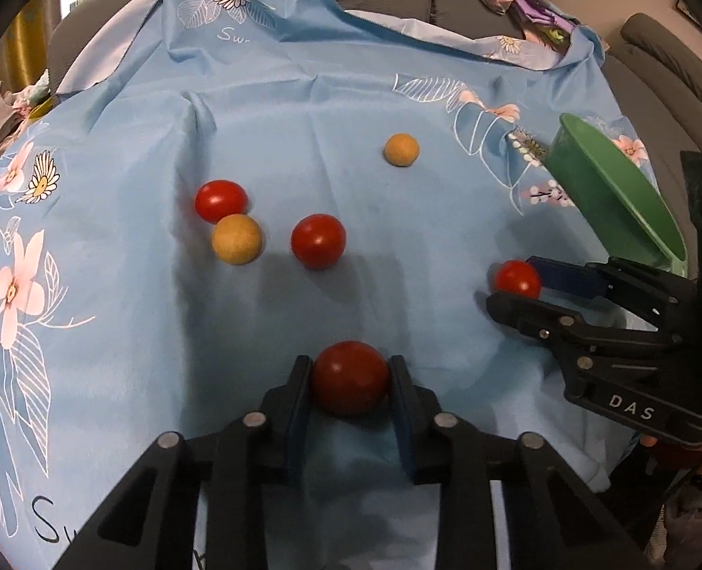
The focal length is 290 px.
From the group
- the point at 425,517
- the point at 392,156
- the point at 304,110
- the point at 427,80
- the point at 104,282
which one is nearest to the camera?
the point at 425,517

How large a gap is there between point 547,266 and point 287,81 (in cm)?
24.7

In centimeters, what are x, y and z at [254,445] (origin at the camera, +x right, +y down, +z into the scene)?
(-2.6, 4.3, 6.7)

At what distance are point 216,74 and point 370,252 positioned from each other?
245 mm

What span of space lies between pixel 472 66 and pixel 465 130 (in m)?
0.365

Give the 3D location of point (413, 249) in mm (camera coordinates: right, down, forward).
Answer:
(37, -21, 168)

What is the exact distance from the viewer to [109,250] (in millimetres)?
128

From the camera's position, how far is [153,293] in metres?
0.121

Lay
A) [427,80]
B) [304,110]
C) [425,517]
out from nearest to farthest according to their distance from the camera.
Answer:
[425,517], [304,110], [427,80]

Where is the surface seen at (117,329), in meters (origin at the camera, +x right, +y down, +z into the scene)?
(-0.117, 0.021, 0.110)

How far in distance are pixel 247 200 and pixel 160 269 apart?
0.069 metres

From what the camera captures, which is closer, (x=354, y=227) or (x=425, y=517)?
(x=425, y=517)

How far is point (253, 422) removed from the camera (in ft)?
0.241

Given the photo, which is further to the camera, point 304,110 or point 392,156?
point 304,110

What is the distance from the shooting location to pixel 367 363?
0.340 feet

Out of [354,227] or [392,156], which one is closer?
[354,227]

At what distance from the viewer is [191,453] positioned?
0.207ft

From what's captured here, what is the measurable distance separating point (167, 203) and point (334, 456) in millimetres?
137

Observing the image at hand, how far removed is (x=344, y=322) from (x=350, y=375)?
41 millimetres

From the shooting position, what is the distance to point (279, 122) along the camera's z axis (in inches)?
8.28

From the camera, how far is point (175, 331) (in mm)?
92

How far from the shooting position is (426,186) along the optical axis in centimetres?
20.1

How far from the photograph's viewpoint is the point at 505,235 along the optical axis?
0.191 meters
